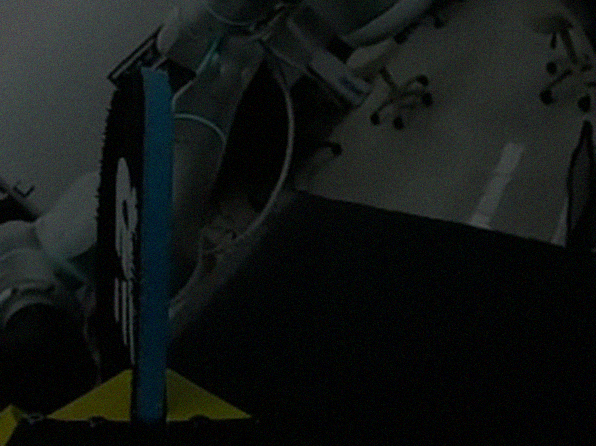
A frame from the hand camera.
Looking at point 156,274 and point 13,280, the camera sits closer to point 156,274.
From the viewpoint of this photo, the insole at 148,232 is 3.4 inches away.
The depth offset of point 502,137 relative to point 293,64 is -47.1 inches.
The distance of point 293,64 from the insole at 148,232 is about 126.2 inches.
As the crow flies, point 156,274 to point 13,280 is 13.4 inches.
